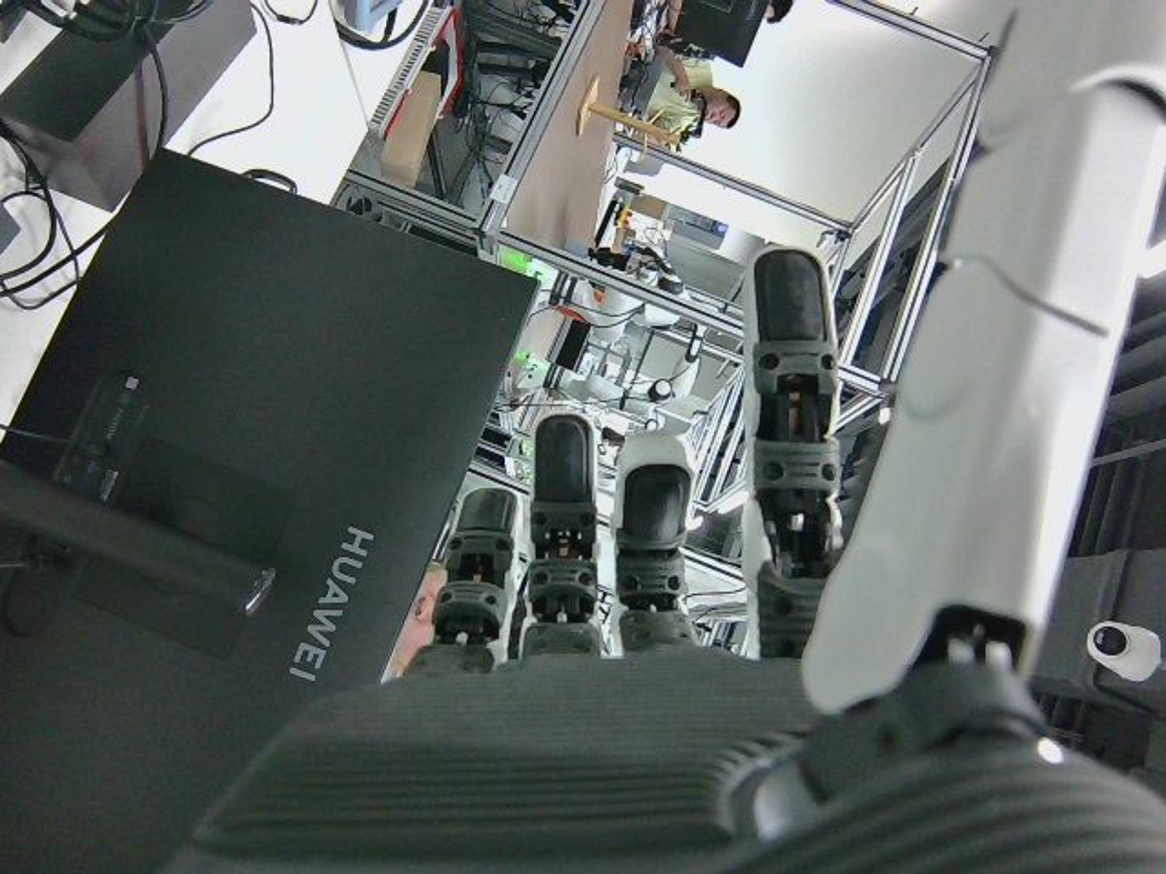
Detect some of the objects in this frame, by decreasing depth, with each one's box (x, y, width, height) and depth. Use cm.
- dark grey box: [0, 2, 255, 207]; 60.8 cm
- black monitor: [0, 153, 534, 719]; 59.9 cm

